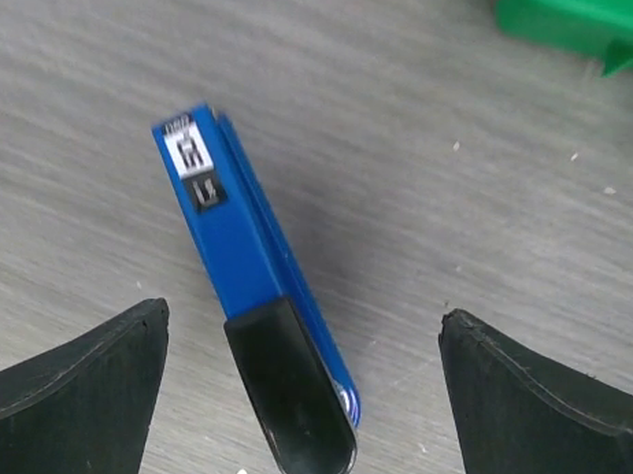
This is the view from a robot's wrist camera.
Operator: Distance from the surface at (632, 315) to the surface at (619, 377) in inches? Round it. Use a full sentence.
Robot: The 3D distance between the surface at (619, 377) and the surface at (632, 315) comes to 1 inch.
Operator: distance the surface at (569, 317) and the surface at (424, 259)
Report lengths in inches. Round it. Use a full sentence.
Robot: Measured in 3D, the distance from the surface at (569, 317) to the surface at (424, 259) is 3 inches.
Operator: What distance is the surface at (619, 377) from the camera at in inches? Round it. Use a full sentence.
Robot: The image puts the surface at (619, 377) at a depth of 9 inches.
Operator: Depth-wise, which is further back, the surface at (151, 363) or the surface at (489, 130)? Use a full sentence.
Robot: As for the surface at (151, 363) and the surface at (489, 130), the farther away is the surface at (489, 130).
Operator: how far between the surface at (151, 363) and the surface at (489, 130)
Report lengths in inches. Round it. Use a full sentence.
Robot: Going straight from the surface at (151, 363) to the surface at (489, 130) covers 7 inches.
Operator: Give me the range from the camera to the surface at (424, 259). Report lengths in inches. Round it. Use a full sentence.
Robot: The surface at (424, 259) is at a depth of 9 inches.
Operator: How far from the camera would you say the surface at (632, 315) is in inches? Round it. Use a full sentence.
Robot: The distance from the camera to the surface at (632, 315) is 9 inches.
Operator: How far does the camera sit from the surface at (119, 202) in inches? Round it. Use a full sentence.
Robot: The depth of the surface at (119, 202) is 9 inches.
